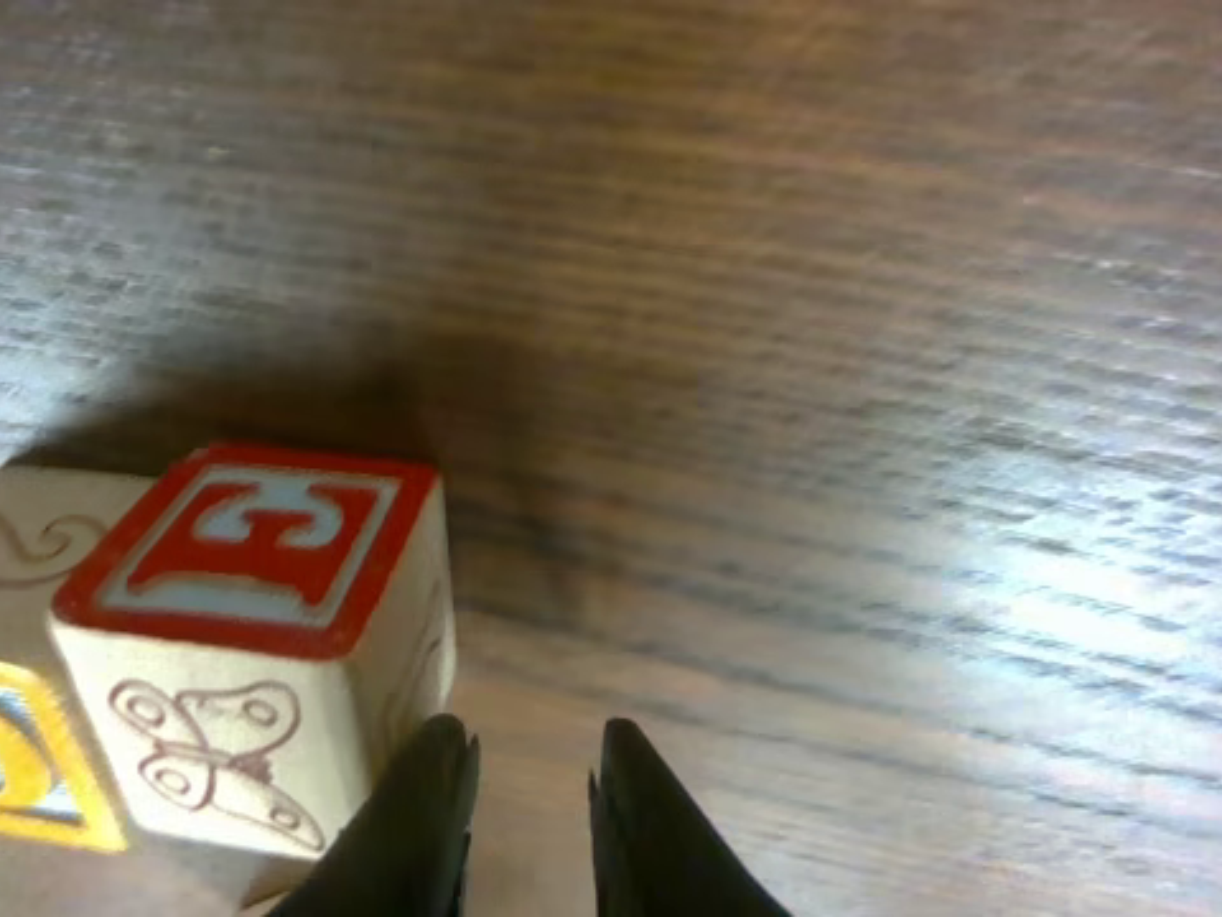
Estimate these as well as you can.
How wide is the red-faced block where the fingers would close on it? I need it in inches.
1.7 inches
